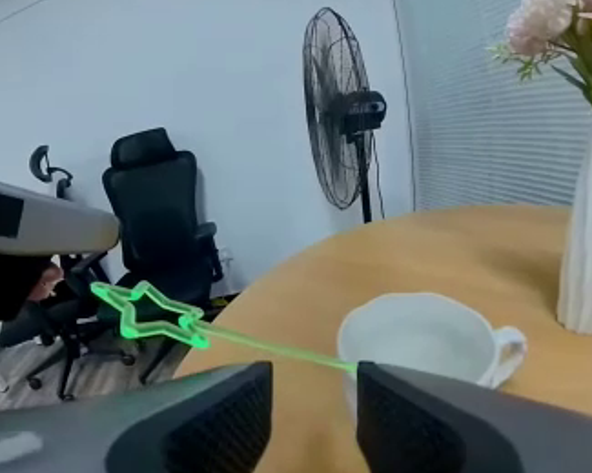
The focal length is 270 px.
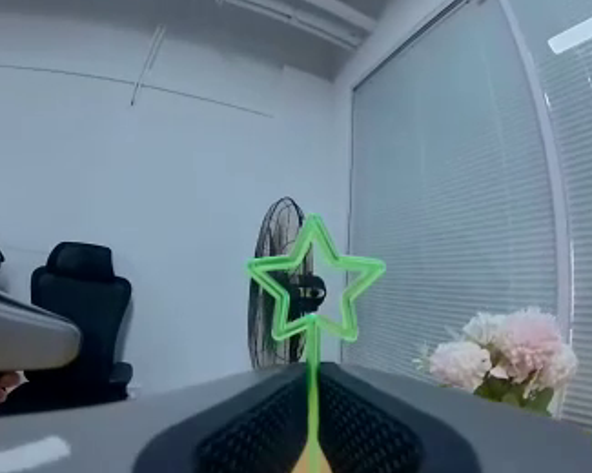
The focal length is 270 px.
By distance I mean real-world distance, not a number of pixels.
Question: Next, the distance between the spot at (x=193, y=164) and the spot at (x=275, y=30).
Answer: 4.6 feet

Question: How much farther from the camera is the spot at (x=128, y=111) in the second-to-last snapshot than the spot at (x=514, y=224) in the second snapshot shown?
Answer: 2.0 feet

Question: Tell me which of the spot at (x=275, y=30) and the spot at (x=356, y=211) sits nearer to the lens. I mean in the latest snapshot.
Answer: the spot at (x=356, y=211)

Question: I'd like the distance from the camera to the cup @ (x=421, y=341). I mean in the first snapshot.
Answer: 0.6 feet

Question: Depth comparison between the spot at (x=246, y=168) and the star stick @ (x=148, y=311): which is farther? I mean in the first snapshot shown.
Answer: the spot at (x=246, y=168)

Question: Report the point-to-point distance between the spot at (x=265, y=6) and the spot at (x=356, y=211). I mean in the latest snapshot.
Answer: 4.8 feet

